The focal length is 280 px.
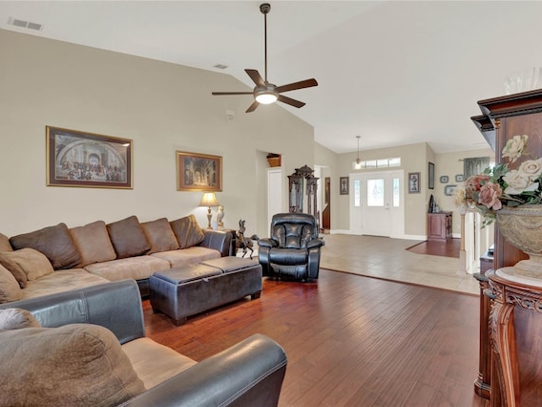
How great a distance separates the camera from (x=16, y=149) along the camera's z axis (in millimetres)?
3135

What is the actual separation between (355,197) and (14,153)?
856 cm

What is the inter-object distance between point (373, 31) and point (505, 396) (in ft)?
13.3

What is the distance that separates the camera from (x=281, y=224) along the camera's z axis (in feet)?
15.6

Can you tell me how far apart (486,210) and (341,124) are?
632 centimetres

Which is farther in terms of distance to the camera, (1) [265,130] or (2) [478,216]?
(1) [265,130]

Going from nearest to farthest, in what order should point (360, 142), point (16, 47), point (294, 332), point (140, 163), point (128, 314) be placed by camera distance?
point (128, 314), point (294, 332), point (16, 47), point (140, 163), point (360, 142)

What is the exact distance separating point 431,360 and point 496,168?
5.08 feet

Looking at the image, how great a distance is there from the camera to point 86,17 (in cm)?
294

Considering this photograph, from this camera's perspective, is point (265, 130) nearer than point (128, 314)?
No

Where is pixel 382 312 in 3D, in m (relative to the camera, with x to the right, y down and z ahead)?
(1.15, 1.13, 2.93)

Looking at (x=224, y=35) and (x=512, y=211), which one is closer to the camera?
(x=512, y=211)

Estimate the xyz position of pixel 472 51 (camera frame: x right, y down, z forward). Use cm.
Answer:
(281, -212, 398)

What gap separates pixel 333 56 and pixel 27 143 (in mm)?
4313

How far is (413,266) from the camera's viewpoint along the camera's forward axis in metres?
4.97

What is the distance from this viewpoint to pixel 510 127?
1369 millimetres

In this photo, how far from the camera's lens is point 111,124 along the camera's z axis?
12.6 ft

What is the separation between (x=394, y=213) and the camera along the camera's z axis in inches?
344

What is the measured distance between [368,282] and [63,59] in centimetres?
495

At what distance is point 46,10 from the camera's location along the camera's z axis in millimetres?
2752

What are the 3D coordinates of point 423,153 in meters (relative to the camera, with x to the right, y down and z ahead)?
(4.35, -1.43, 8.12)

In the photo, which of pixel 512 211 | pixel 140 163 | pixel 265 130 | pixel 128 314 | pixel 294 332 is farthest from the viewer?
pixel 265 130

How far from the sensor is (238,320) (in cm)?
275
